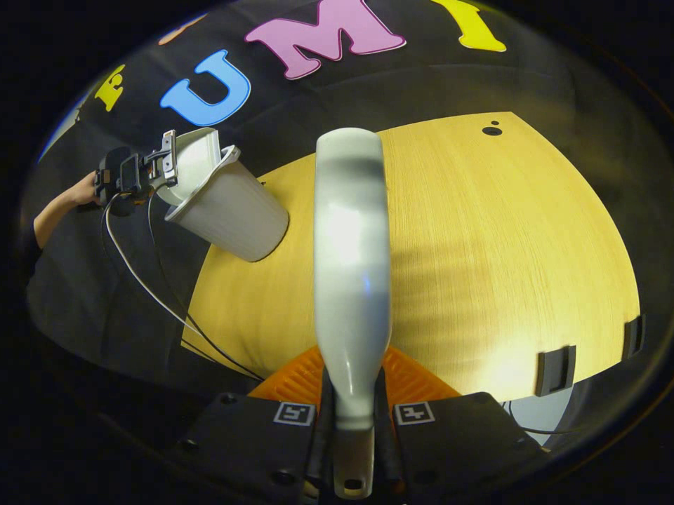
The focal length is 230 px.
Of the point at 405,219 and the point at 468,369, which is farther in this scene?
the point at 405,219

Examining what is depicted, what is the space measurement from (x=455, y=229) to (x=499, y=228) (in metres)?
0.08

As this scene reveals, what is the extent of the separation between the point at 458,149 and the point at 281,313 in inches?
22.08

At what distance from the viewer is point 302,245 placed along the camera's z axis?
1.540 feet

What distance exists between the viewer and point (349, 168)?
0.10 metres

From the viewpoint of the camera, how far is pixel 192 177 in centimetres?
39.4

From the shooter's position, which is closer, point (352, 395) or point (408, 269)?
point (352, 395)

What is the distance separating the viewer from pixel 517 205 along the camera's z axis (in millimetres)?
287

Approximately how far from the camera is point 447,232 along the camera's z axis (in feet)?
1.09

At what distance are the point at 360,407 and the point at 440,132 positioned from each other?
2.156 ft

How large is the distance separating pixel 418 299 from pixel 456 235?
0.434ft

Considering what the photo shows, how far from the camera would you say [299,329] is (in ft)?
1.19

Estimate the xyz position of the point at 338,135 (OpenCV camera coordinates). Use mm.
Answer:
(0, -71, 105)

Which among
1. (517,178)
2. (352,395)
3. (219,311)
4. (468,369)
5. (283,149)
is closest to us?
(352,395)

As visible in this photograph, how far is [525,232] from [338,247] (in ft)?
1.10

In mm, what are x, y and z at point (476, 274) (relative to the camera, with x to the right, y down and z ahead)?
(197, 35, 273)

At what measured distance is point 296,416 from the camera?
0.06 metres

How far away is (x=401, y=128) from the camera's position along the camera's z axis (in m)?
0.57

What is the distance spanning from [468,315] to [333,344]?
23.8 centimetres

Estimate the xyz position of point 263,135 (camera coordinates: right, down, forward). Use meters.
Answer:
(-0.240, -0.428, 0.610)

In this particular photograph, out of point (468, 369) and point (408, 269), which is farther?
point (408, 269)

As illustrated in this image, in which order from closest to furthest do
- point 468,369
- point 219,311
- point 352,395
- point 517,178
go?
point 352,395 → point 468,369 → point 517,178 → point 219,311

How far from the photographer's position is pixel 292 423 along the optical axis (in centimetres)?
5.5
